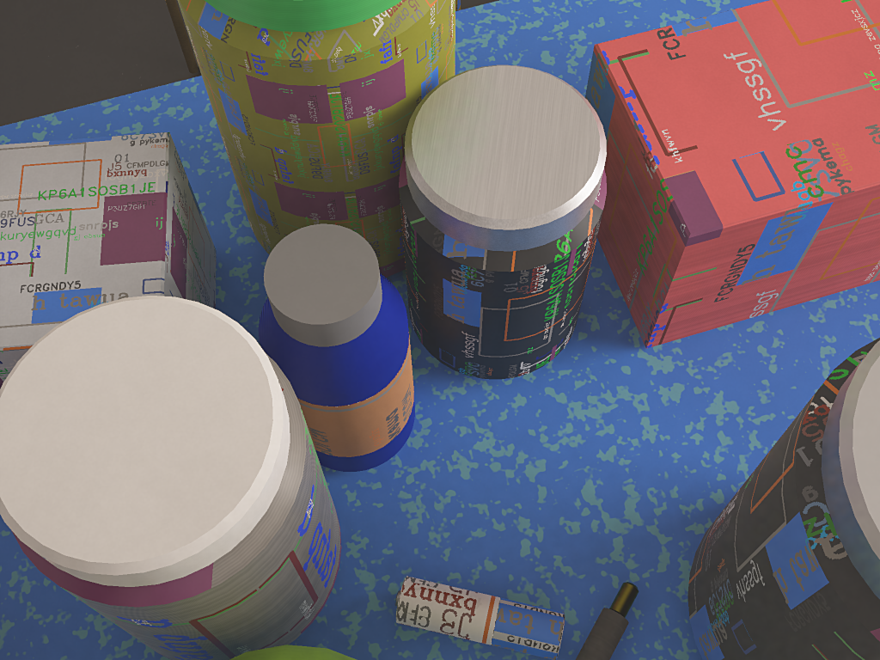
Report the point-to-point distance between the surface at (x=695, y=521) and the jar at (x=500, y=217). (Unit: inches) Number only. 5.2
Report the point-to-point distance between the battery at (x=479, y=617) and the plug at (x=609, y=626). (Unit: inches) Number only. 1.6
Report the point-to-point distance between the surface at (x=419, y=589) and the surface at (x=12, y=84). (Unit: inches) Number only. 56.6
